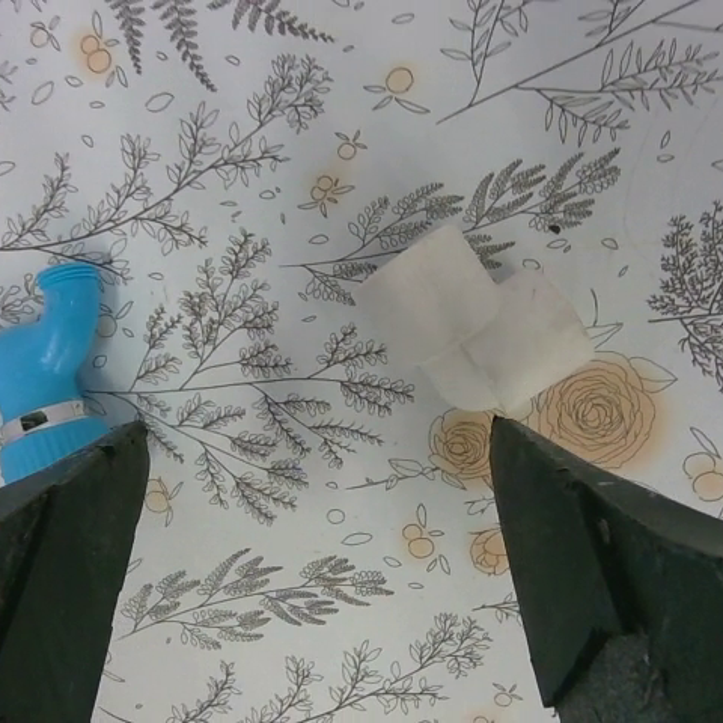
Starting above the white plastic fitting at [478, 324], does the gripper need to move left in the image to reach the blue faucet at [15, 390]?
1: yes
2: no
1
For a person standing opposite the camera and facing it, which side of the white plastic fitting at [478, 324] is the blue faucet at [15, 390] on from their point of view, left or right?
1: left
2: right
2
